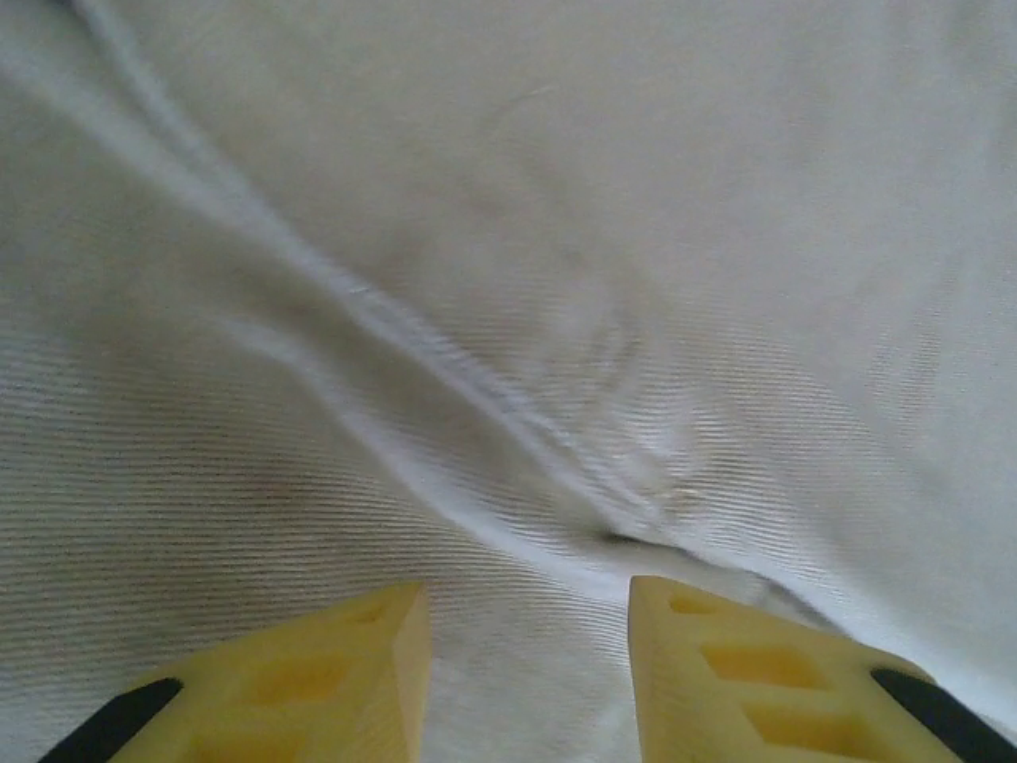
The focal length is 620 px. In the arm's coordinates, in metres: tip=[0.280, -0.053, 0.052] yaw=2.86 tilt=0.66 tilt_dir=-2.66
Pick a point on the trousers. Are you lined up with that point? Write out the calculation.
Trousers: at (477, 398)
Going straight down, the gripper lands at: (434, 548)
Error right in the image ≈ 0.010 m
Error up in the image ≈ 0.030 m
Image right, in the arm's axes = (cos(yaw), sin(yaw)) = (cos(2.86), sin(2.86)) = (-0.961, 0.278)
Image up, in the arm's axes = (-sin(yaw), cos(yaw)) = (-0.278, -0.961)
Move = error right × image right + error up × image up = 0.010 × (-0.961, 0.278) + 0.030 × (-0.278, -0.961) = (-0.018, -0.026) m
Goal = tip + move = (0.280, -0.053) + (-0.018, -0.026) = (0.262, -0.079) m
Length of the move = √((-0.018)² + (-0.026)²) = 0.032 m
Lined up (within 0.02 m)? 0.032 ≥ 0.02, so no
